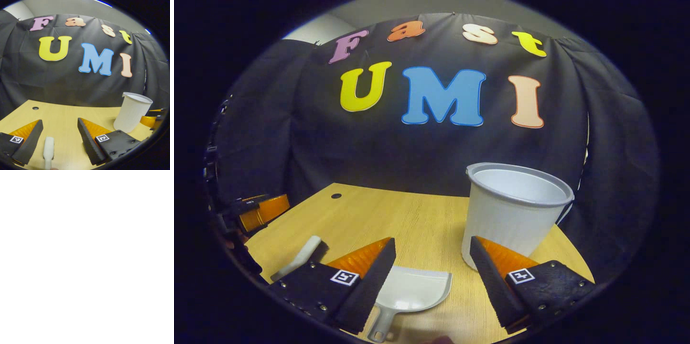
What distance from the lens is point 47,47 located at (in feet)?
1.551

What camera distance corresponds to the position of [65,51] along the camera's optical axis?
518 millimetres

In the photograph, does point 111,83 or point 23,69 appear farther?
point 111,83

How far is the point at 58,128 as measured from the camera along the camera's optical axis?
32.4 cm

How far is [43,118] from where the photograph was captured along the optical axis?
1.219 ft

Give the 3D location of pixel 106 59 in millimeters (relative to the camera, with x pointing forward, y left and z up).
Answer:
(606, -197, 239)

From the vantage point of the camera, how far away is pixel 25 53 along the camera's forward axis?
428 mm

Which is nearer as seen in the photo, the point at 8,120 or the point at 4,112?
the point at 8,120

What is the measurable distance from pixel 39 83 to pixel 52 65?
0.632 ft

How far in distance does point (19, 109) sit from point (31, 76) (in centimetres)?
32.0

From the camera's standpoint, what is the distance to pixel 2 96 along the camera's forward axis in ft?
1.342

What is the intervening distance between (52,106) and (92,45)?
665 mm

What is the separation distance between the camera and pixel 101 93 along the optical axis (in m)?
0.666

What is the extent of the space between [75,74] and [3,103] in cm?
82.8

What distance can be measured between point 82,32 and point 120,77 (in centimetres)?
55.2

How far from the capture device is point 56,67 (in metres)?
0.526

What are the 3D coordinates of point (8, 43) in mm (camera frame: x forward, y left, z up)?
(340, 680, 502)

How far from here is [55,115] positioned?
17.47 inches

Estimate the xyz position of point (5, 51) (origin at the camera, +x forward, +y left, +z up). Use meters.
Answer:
(0.348, 0.713, 0.398)

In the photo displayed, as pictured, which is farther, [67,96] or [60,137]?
[67,96]

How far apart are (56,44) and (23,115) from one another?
0.644 m
